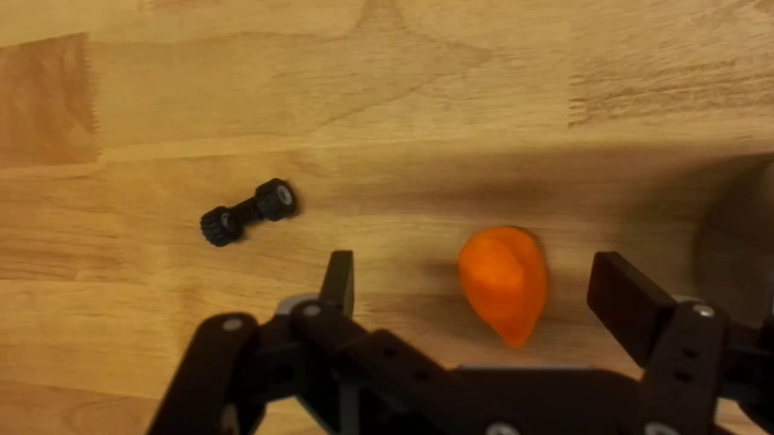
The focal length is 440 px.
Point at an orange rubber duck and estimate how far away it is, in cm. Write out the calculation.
Position in the image: (505, 277)
Edge pixels: (482, 230), (532, 330)
Apparent span = sqrt((532 - 482)^2 + (330 - 230)^2) = 112 px
Real span ≈ 4.7 cm
Depth = focal length * real span / apparent span = 440 * 4.7 / 112 = 18.5 cm
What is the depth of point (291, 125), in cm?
23.5
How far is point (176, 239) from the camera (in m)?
0.269
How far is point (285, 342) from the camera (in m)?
0.111
